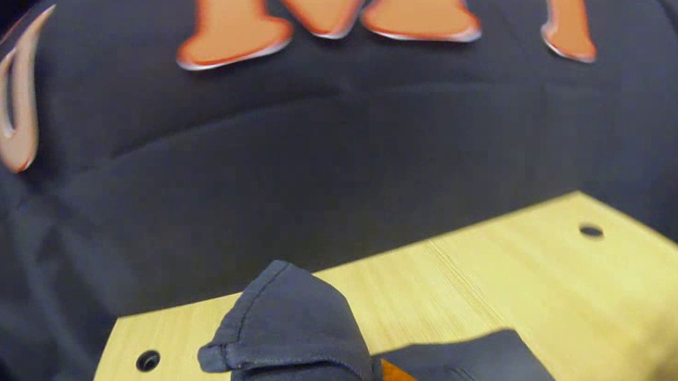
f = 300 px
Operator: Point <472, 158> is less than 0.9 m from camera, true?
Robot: Yes
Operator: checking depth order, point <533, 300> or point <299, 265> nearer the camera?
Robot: Point <533, 300>
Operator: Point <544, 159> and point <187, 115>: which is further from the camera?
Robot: Point <544, 159>
